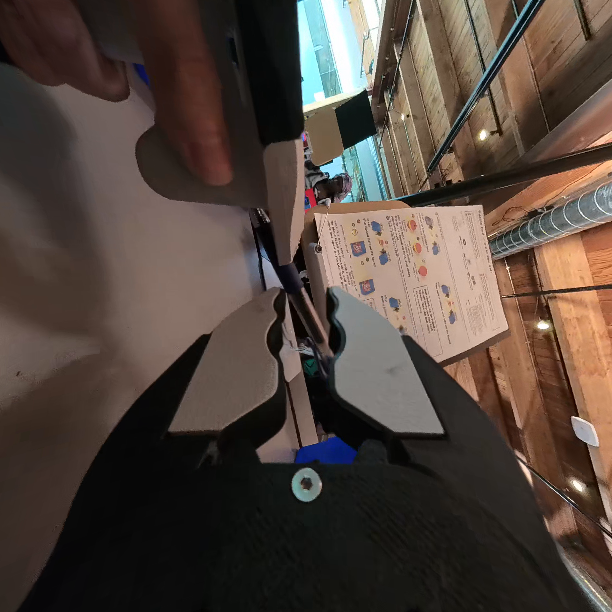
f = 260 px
Point (311, 170) appears at a camera distance of 2.0m.
The distance between the lens and point (520, 270) is 3.7m.
Checking point (274, 44) against point (507, 376), the one with less depth is point (274, 44).
Relative to the camera, point (485, 193) sits at a depth of 3.1m.
Between point (425, 539) and point (317, 125), the one closer to the camera is point (425, 539).
